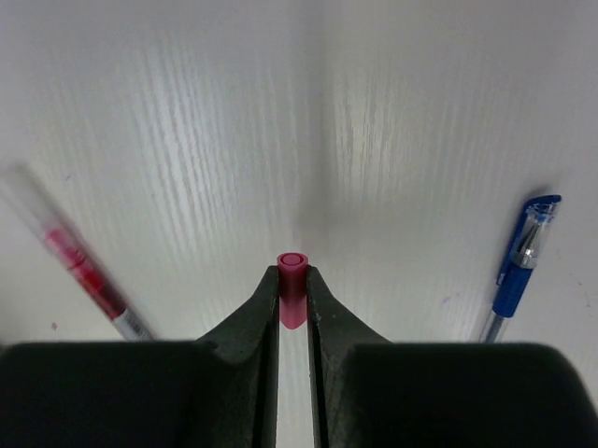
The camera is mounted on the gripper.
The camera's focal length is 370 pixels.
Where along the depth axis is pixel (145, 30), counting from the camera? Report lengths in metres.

roughly 0.135m

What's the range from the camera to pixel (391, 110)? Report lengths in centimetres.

roughly 14.9cm

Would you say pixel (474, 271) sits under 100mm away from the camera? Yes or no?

no

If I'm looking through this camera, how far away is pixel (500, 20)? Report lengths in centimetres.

roughly 13.5cm

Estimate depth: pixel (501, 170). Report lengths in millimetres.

roughly 161mm

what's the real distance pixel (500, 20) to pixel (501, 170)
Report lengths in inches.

roughly 2.4in

